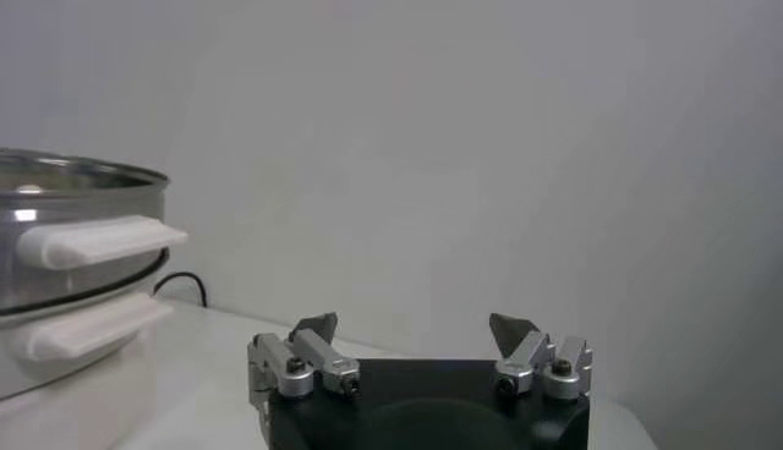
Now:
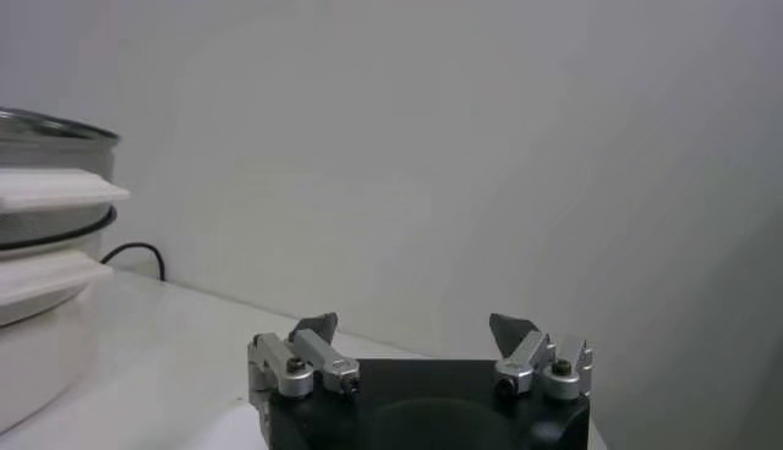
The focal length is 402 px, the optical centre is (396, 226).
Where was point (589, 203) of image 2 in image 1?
[627, 210]
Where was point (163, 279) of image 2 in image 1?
[204, 305]
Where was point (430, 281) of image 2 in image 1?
[468, 296]
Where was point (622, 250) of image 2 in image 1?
[664, 255]
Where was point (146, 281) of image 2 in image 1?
[189, 309]
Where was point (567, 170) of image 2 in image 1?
[602, 178]
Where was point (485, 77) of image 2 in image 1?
[513, 90]
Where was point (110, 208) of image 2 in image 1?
[162, 246]
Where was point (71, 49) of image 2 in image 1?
[109, 90]
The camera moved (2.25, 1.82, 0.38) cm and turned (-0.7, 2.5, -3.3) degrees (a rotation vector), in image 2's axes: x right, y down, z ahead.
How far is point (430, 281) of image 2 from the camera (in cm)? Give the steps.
Same point in image 1: (468, 296)
Lens distortion: small
Corrected for the turn = (468, 296) rotated by (0.7, -2.5, 3.3) degrees = (446, 294)
Disparity in x = 446 − 430 = 16 px
Pixels from centre = 446 − 396 = 50 px
Depth = (focal length × move right − pixels from centre × move ahead) ÷ disparity = (402 × 2.25 − 50 × 0.38) ÷ 16 = (904.5 − 19) ÷ 16 = 885.5 ÷ 16 = 55.3 cm
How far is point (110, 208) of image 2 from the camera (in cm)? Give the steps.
Same point in image 1: (162, 246)
Lens distortion: small
Corrected for the turn = (162, 246) rotated by (0.7, -2.5, 3.3) degrees = (137, 227)
Disparity in x = 137 − 110 = 27 px
Pixels from centre = 137 − 396 = -259 px
Depth = (focal length × move right − pixels from centre × move ahead) ÷ disparity = (402 × 2.25 − (-259) × 0.38) ÷ 27 = (904.5 − (-98.42)) ÷ 27 = 1002.92 ÷ 27 = 37.1 cm
